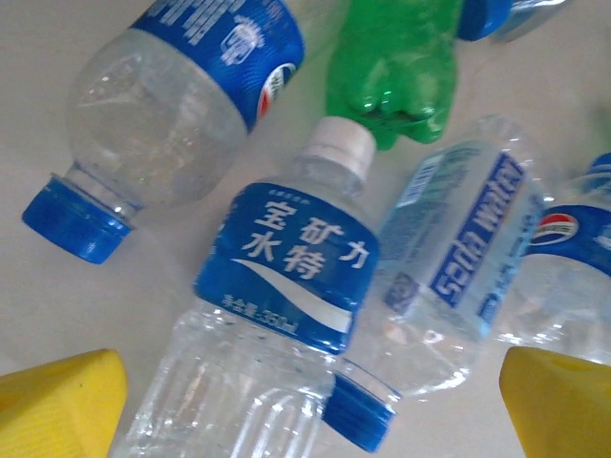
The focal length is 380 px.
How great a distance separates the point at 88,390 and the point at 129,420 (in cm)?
8.9

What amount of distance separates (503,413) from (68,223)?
0.814 feet

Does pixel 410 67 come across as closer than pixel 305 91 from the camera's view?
Yes

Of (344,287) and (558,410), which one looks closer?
(558,410)

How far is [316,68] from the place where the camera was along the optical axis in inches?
7.93

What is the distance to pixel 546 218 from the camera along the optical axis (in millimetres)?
222

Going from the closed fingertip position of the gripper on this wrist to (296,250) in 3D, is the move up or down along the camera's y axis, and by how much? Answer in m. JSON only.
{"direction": "up", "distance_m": 0.028}

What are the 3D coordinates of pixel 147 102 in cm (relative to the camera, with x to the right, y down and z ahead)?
(-5.0, -4.0, 11.8)

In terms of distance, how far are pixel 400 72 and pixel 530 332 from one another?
5.79 inches

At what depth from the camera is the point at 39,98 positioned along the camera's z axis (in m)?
0.152

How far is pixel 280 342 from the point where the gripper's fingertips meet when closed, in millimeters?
26

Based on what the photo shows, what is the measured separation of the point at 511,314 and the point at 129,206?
0.634ft

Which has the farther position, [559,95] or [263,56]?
[559,95]

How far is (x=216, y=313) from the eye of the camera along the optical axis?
12.1 centimetres

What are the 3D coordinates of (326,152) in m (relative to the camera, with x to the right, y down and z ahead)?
(0.008, -0.030, 0.149)

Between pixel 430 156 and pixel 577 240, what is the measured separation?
91 millimetres

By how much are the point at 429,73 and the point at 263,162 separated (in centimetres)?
8.5

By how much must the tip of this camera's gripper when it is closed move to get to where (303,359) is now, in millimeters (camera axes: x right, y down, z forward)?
(-3, 8, 28)

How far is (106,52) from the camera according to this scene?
0.390 feet

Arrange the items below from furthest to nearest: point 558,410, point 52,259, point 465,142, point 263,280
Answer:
point 465,142, point 52,259, point 263,280, point 558,410

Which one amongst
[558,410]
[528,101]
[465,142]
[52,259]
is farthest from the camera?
[528,101]

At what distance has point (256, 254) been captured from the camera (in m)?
0.122

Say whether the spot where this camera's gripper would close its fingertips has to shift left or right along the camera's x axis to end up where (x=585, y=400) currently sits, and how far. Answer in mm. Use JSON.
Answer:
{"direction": "right", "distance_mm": 48}

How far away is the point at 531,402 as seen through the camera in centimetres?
8.2

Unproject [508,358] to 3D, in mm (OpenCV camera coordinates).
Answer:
(49, 32, 91)

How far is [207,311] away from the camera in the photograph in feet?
0.405

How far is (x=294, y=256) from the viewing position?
121 mm
